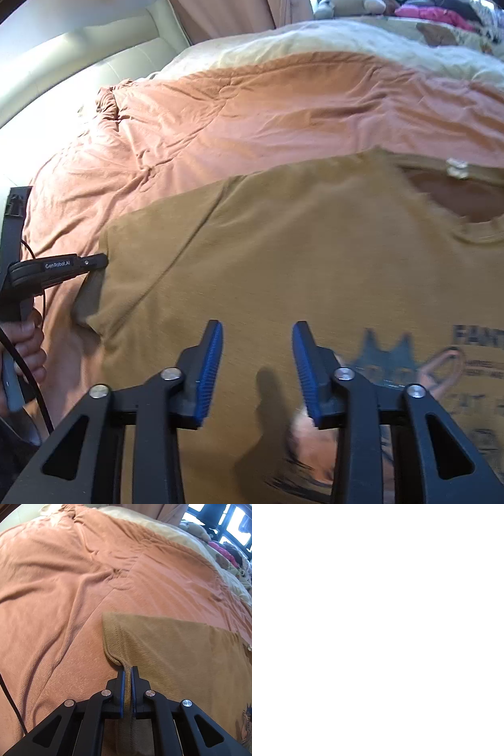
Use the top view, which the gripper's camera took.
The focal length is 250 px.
Query: Work out how far the spot at (x=39, y=250) is from the camera's viewpoint. (Unit: meters) Round it.
Result: 0.38 meters
Query: What depth would a depth sensor at the camera report for the spot at (x=382, y=67)? (Unit: meters) Round it.
Result: 0.44 meters
Query: Estimate the camera's range to the spot at (x=102, y=188). (Unit: meters) Round it.
Result: 0.41 meters
